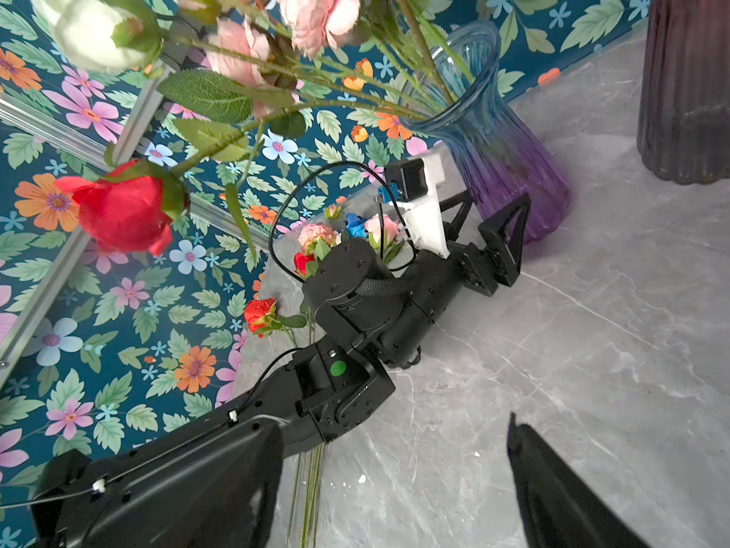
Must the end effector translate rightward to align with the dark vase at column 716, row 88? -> Yes
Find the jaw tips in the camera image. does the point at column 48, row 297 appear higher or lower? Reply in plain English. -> The point at column 48, row 297 is higher in the camera image.
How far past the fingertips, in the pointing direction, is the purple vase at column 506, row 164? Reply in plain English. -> Ignoring sideways offset, the purple vase at column 506, row 164 is ahead of the fingertips along the tool axis by 260 mm.
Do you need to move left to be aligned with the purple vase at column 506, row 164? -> No
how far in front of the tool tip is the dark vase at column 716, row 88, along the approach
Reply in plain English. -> To be level with the dark vase at column 716, row 88, the gripper must still advance 202 mm.
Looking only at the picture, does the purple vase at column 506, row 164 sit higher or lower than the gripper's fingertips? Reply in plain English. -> The purple vase at column 506, row 164 is higher in the picture.
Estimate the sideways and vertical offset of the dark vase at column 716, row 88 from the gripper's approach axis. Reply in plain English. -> To line the gripper up with the dark vase at column 716, row 88 in its own frame, it should move 249 mm right and 95 mm up.
